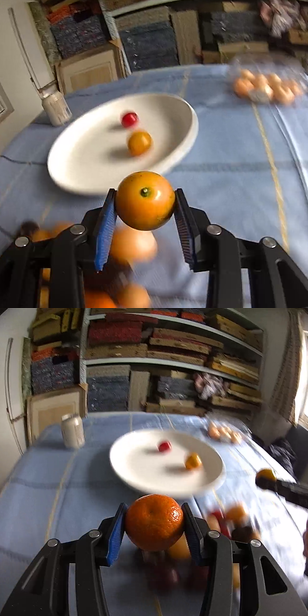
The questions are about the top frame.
How wide is the yellow-orange tomato at (x=144, y=199) where the fingers would close on it? I need it in centimeters. Tell me briefly. -> Approximately 3.4 cm.
